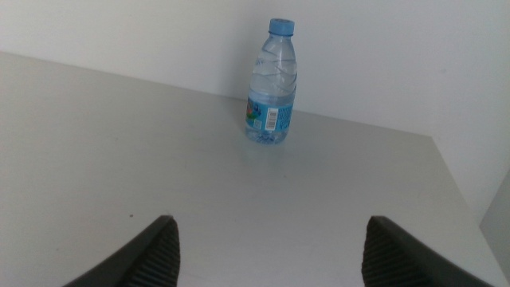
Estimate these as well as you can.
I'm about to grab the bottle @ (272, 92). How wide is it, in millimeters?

63

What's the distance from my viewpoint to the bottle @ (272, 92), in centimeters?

48.6

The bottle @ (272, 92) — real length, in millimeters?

168

